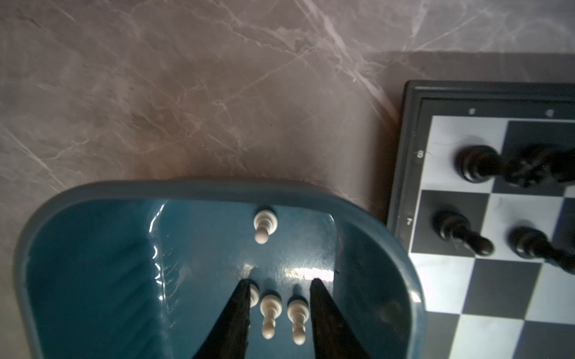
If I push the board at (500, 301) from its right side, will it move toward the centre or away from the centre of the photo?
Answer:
Toward the centre
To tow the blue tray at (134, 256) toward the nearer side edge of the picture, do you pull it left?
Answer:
Yes
